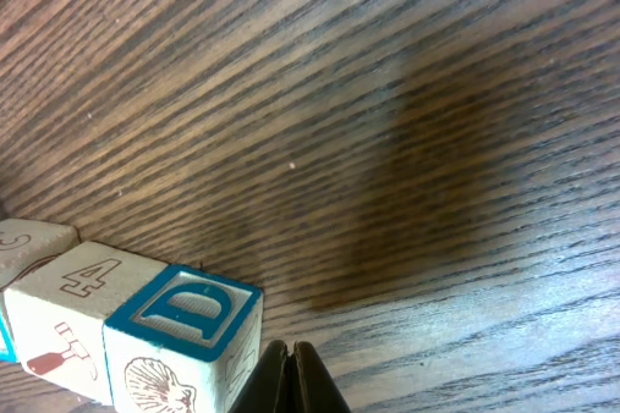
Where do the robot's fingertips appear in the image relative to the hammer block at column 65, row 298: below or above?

below

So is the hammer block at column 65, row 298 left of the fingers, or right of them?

left

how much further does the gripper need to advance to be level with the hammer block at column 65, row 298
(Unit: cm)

0.9

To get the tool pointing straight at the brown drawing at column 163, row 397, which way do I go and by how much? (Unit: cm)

left 3.0; down 0.8

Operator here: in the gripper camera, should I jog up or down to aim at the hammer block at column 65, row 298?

up

